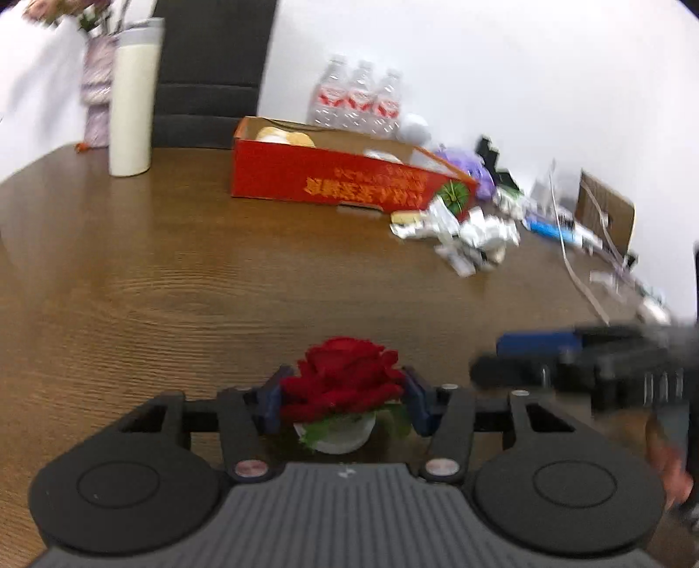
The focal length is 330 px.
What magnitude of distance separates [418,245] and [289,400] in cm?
26.8

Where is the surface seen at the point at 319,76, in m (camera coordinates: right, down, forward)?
(-0.064, -0.471, 0.594)

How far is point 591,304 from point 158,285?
50.2 cm

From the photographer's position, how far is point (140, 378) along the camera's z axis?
0.143 meters

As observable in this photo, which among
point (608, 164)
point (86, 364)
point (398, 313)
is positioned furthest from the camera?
point (608, 164)

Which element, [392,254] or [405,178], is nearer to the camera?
[392,254]

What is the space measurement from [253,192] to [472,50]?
0.687 metres

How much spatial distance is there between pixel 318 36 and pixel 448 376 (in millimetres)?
701

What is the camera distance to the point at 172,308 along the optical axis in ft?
0.621

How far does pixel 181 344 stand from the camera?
0.556 feet

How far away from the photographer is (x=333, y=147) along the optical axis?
21.50 inches

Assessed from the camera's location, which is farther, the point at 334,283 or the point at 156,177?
the point at 156,177

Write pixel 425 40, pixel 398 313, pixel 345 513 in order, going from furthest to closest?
pixel 425 40, pixel 398 313, pixel 345 513

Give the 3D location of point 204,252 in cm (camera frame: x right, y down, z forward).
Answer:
(-11.9, -3.4, 24.9)

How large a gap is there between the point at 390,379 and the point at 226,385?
8.6 cm

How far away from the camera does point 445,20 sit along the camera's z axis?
0.546 meters

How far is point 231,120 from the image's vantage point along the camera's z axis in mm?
513

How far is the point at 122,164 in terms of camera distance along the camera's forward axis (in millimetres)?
341

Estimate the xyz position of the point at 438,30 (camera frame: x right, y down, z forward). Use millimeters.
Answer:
(211, -618, 562)

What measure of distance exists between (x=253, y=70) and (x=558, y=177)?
96.1 centimetres

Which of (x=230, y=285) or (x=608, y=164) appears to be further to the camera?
(x=608, y=164)

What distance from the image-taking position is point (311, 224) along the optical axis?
0.334 metres

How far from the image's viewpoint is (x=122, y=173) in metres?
0.348
